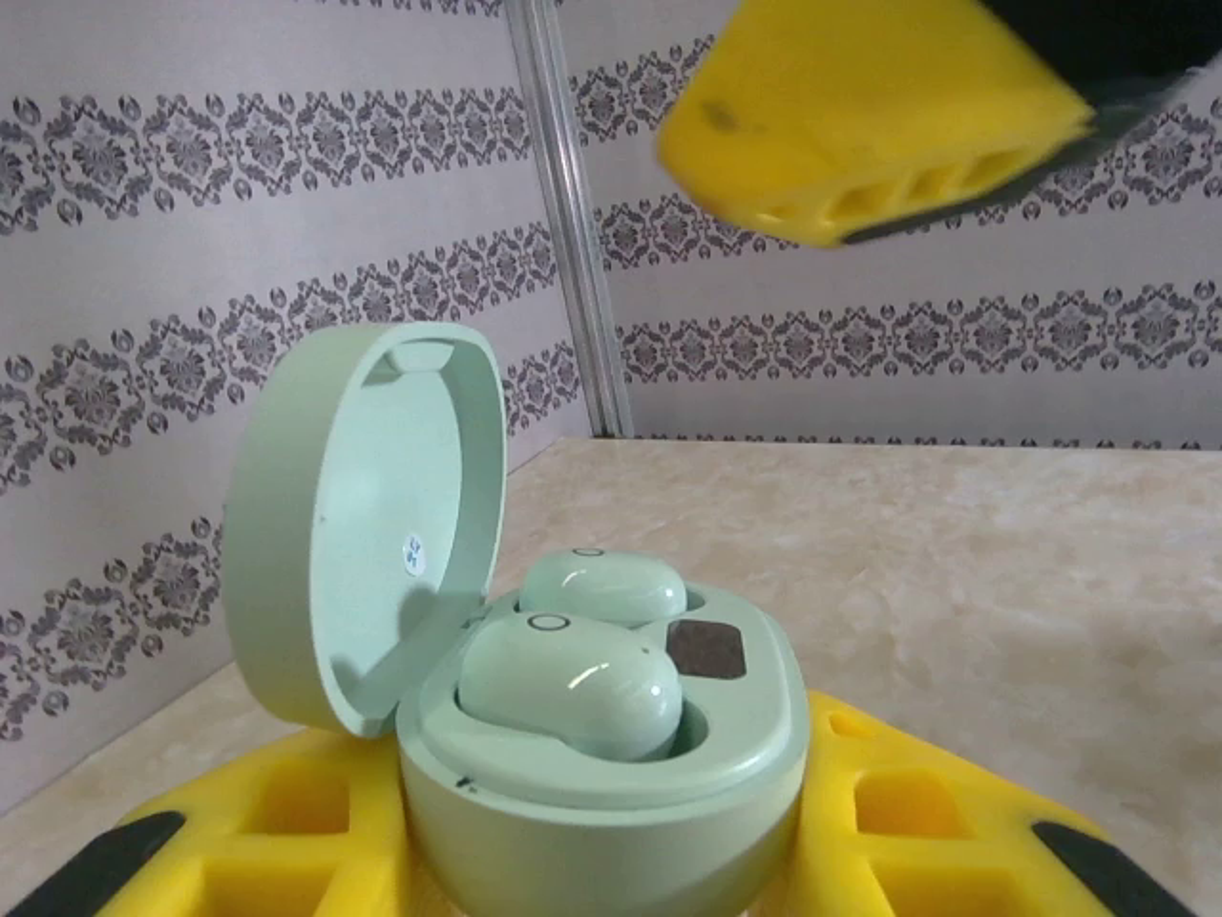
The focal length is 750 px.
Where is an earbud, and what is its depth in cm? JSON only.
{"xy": [587, 682], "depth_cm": 6.5}
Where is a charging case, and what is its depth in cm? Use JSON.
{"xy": [367, 491], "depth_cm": 8.0}
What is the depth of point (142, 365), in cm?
48.0
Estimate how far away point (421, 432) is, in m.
0.092
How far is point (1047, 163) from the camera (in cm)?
11.8
